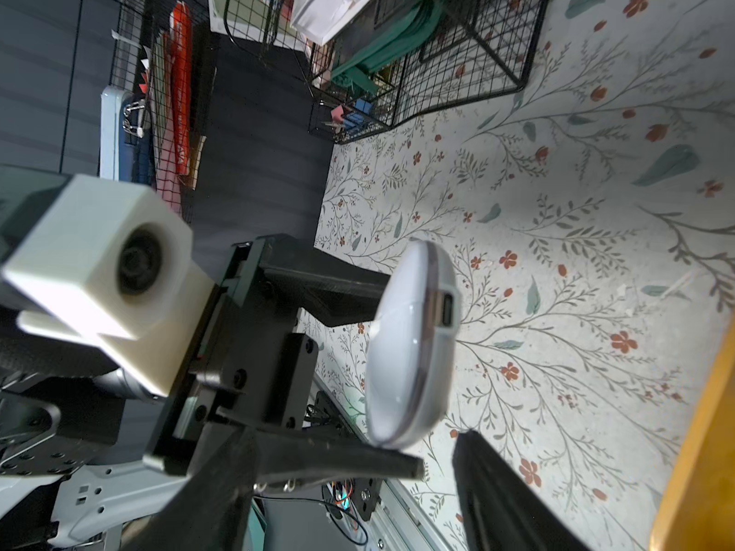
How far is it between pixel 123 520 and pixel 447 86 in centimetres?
59.7

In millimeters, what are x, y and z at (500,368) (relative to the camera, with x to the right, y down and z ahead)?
(122, 80, 292)

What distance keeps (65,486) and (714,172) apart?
60.6cm

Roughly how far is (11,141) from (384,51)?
55.4 centimetres

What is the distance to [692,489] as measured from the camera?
0.148m

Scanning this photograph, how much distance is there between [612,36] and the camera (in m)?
0.246

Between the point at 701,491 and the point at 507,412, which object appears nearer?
the point at 701,491

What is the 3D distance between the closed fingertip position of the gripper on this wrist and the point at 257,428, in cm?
4.2

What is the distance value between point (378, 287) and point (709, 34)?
267 millimetres

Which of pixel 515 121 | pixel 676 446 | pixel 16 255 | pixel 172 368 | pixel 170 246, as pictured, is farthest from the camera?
pixel 515 121

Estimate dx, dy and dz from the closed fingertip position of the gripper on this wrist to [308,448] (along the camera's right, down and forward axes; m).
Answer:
(-0.018, 0.007, 0.011)

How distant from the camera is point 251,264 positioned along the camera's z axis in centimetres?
15.0

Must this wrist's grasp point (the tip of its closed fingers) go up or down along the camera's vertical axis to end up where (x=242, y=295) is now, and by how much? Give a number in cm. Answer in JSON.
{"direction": "up", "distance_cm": 4.0}

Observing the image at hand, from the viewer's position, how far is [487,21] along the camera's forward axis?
0.349 m

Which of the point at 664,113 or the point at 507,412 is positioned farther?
the point at 507,412

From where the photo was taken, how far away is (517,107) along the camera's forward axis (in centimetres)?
30.7

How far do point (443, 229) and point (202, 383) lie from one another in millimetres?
303

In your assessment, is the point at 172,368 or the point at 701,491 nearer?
the point at 172,368

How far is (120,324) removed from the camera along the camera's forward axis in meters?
0.078

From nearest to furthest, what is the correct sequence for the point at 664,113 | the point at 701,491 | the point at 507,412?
the point at 701,491 < the point at 664,113 < the point at 507,412

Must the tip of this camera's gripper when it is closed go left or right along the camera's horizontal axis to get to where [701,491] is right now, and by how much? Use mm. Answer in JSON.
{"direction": "right", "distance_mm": 160}

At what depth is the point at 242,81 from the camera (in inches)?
22.46

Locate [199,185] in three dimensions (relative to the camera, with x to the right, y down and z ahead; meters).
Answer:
(-0.319, -0.160, 0.572)

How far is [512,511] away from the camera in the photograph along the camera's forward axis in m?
0.065

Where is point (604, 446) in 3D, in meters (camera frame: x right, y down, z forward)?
(0.165, 0.111, 0.223)

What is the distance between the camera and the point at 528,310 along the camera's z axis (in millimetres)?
277

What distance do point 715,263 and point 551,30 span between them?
228 millimetres
